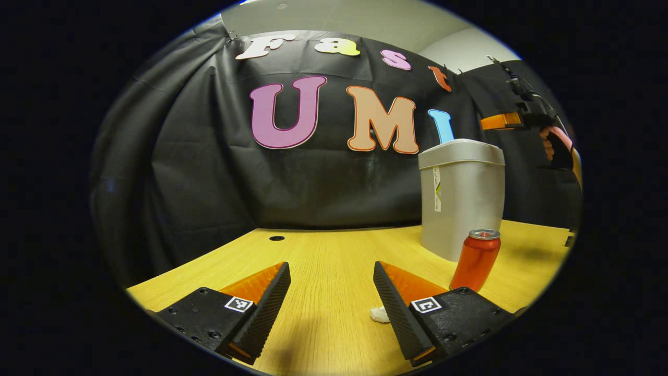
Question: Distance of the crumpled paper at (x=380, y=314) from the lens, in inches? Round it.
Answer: Its depth is about 6 in.

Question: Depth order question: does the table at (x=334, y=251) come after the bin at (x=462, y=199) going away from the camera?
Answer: yes

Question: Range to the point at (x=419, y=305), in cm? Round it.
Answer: Close to 6 cm.

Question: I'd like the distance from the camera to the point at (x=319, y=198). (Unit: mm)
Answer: Somewhere near 587 mm.

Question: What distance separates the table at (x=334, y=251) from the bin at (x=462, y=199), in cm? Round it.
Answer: Best guess: 34 cm.

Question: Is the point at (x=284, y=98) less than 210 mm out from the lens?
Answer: no

